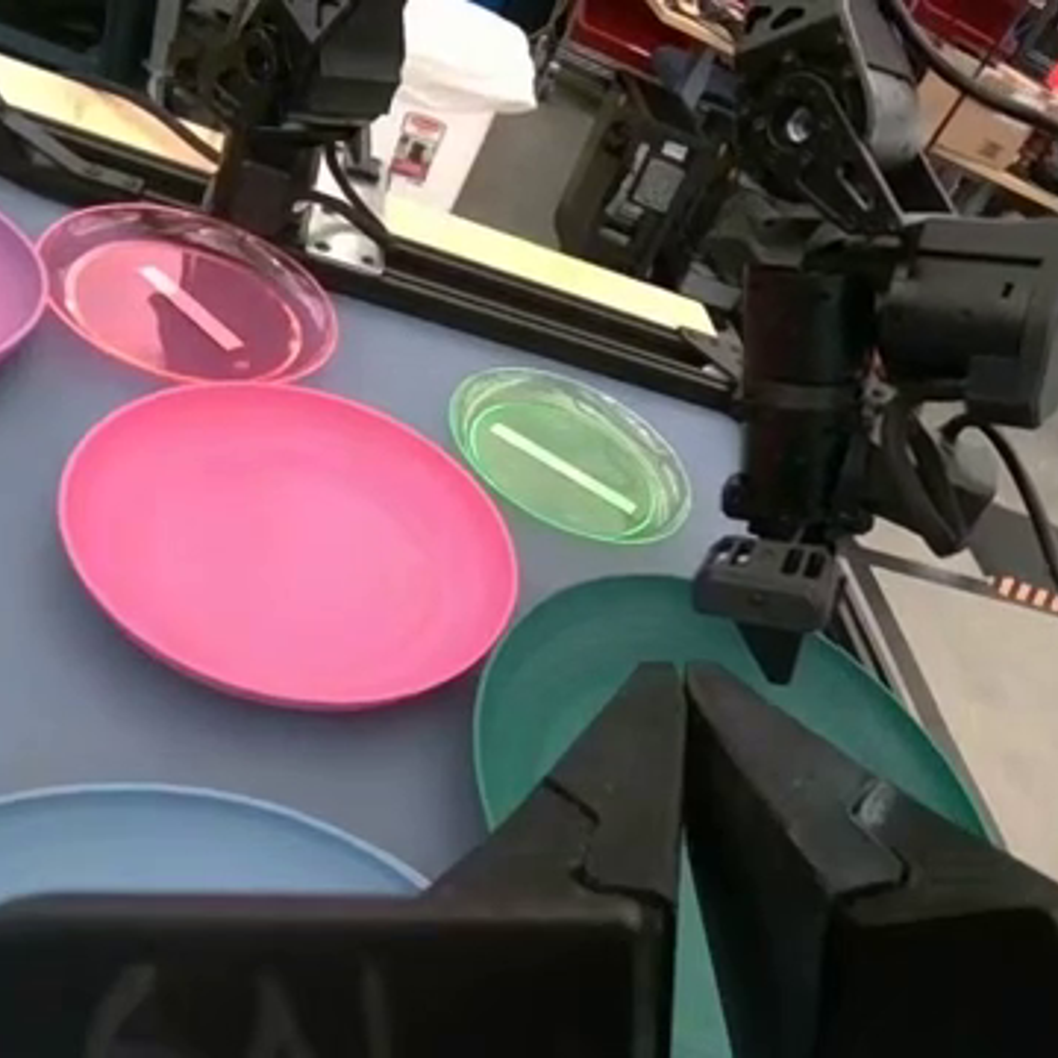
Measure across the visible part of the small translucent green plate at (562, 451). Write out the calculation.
True span ~ 15.4 cm
Edge pixels: (453, 397), (687, 514)
Apparent span = sqrt((687 - 453)**2 + (514 - 397)**2) = 262 px
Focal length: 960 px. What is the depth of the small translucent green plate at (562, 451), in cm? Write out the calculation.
Distance from the camera = focal length * true span / apparent span = 960 * 15.4 / 262 = 56.4 cm
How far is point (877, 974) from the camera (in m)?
0.053
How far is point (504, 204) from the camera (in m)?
2.832
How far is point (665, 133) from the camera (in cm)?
257.9
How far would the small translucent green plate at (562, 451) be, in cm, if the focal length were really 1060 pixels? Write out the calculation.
Distance from the camera = focal length * true span / apparent span = 1060 * 15.4 / 262 = 62.3 cm
